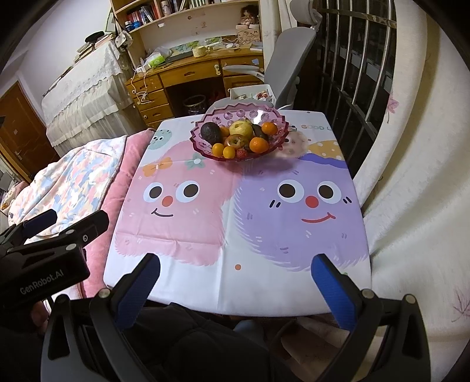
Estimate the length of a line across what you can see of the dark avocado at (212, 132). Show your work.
Actual size ≈ 5.4 cm
Edge pixels: (201, 136), (220, 130)
Apparent size = √((220 − 201)² + (136 − 130)²) = 20 px
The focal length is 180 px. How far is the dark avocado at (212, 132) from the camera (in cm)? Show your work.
Depth = focal length × actual size ÷ apparent size = 180 × 5.4 ÷ 20 = 48.6 cm
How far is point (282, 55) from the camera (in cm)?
63.3
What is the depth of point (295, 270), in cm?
33.0
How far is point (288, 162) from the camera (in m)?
0.47
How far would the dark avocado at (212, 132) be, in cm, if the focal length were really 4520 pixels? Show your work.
Depth = focal length × actual size ÷ apparent size = 4520 × 5.4 ÷ 20 = 1220.4 cm
